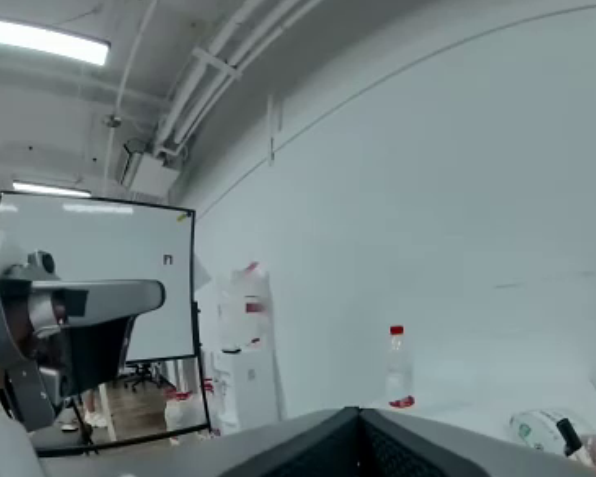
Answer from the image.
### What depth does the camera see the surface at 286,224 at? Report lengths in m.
1.467 m

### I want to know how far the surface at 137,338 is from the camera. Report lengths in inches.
47.5 in

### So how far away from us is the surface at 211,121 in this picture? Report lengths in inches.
116.8 in

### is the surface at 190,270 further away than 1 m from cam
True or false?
True

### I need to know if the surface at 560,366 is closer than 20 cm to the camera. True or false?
False

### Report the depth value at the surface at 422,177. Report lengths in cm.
87.3 cm

